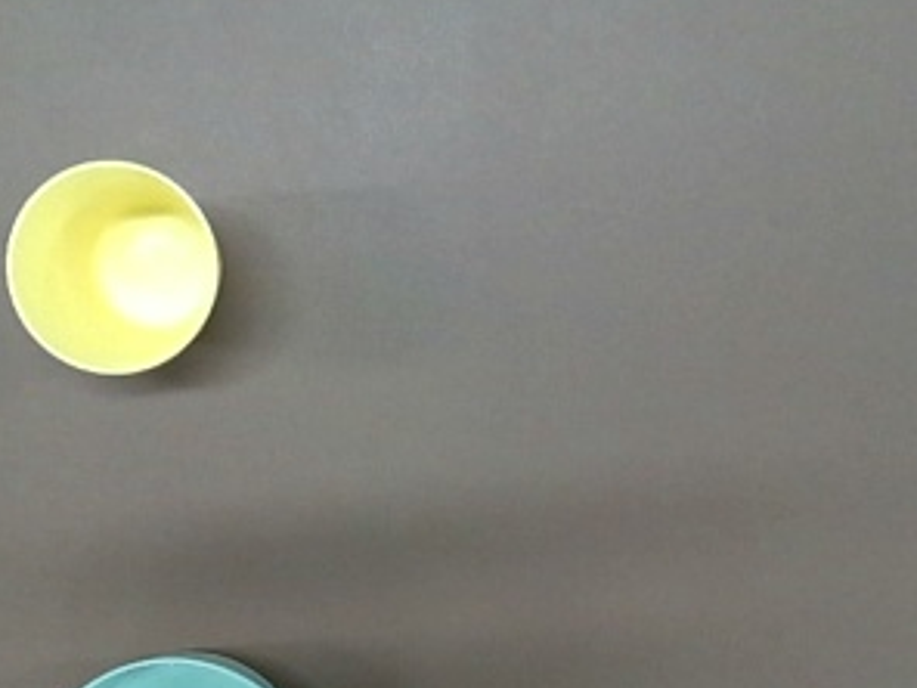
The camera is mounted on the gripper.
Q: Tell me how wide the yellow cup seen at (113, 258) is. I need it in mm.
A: 86 mm
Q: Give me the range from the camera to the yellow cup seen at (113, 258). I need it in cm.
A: 50.9 cm
